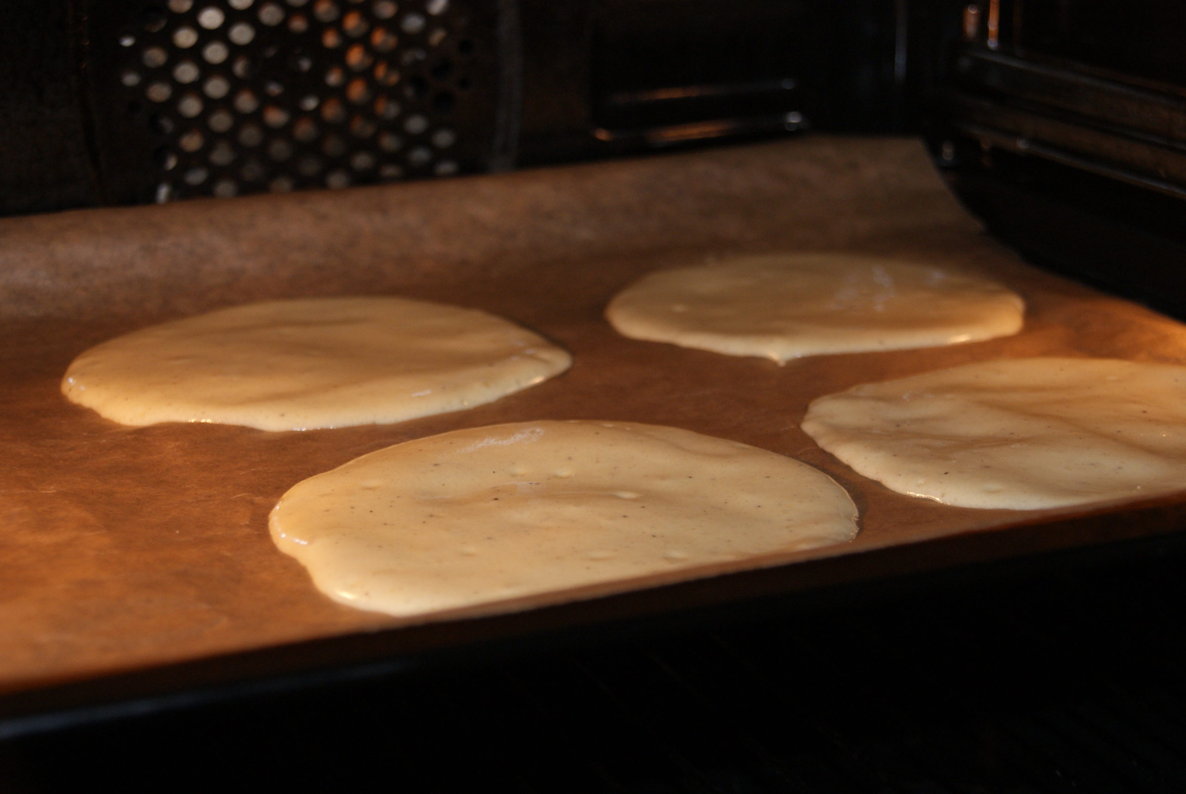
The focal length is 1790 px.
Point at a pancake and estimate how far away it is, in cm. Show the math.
Position in the image: (549, 516)
Opposite edges: (274, 535), (848, 497)
Size in the image = √((848 - 274)² + (535 - 497)²) = 575 px
Actual size ≈ 13.5 cm
Distance from the camera = focal length × actual size / size in the image = 1790 × 13.5 / 575 = 42.0 cm
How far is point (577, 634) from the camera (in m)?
0.34
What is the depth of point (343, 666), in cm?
33.1
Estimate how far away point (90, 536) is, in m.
0.42
